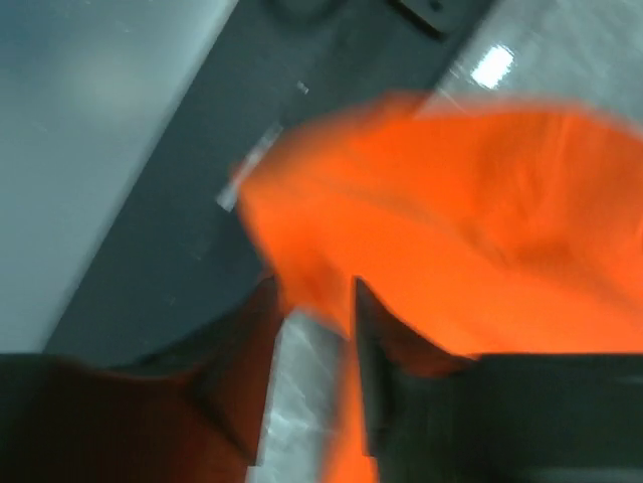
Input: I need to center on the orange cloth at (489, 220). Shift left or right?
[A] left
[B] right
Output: [B] right
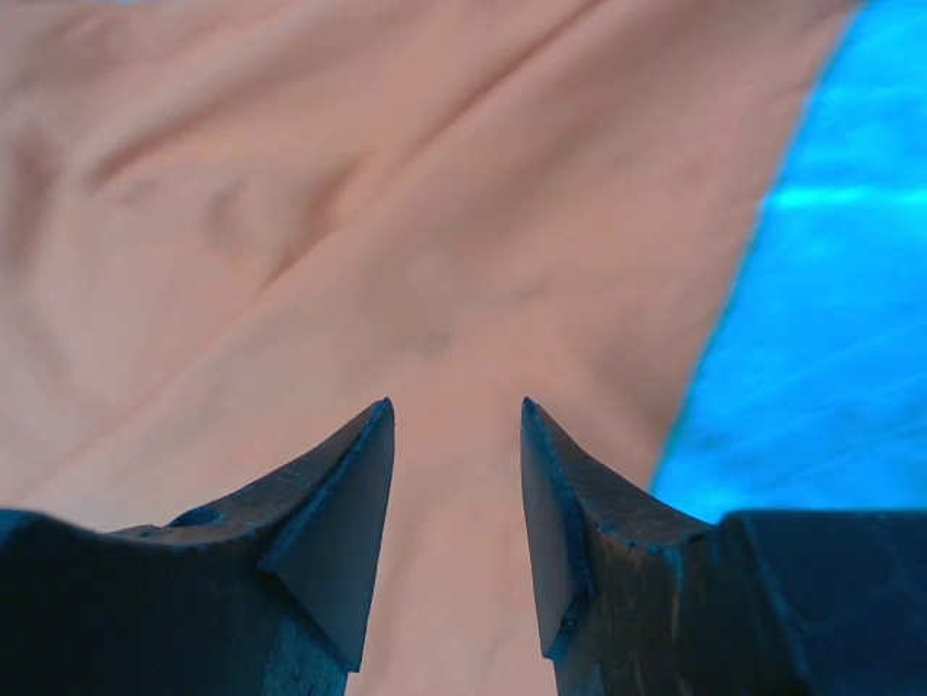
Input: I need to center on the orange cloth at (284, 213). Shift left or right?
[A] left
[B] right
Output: [A] left
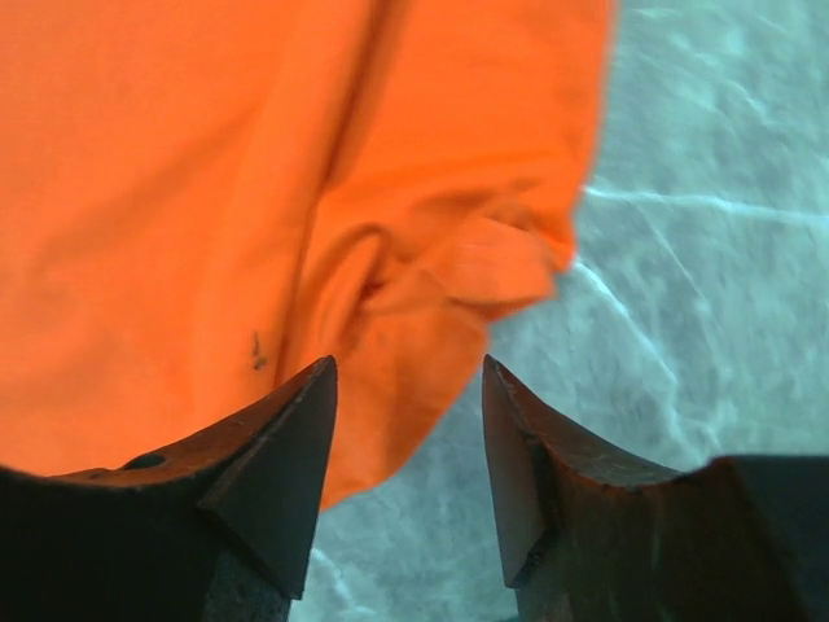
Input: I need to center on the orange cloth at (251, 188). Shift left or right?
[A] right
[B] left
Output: [B] left
